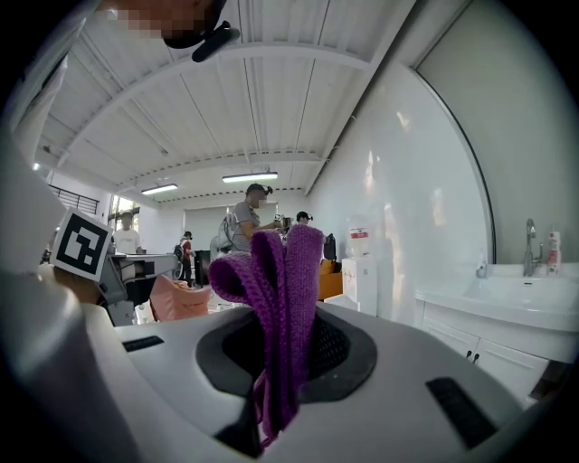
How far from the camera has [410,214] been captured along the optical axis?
95.6 centimetres

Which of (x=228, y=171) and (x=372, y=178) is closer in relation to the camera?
(x=372, y=178)

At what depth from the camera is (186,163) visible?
232.3 cm

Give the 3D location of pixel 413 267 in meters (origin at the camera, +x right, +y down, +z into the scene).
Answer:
(1.063, 0.299, 0.921)

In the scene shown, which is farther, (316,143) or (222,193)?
(222,193)

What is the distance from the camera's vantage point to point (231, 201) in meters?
3.977

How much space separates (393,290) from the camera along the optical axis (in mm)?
1150

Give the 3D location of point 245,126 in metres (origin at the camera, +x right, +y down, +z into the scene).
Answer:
(-0.696, -1.660, 1.756)

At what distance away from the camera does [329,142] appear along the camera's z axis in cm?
209.8

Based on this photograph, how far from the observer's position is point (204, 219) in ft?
12.667

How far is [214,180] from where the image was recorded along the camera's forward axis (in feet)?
10.601

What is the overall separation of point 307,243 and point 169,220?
5364 mm

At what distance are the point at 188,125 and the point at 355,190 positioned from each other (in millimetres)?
2704

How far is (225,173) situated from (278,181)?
144.8 cm

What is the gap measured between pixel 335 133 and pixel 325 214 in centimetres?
172.3

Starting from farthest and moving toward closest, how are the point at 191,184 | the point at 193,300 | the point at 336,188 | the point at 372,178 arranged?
the point at 191,184 → the point at 336,188 → the point at 372,178 → the point at 193,300

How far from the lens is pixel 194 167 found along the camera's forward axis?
233.4 cm
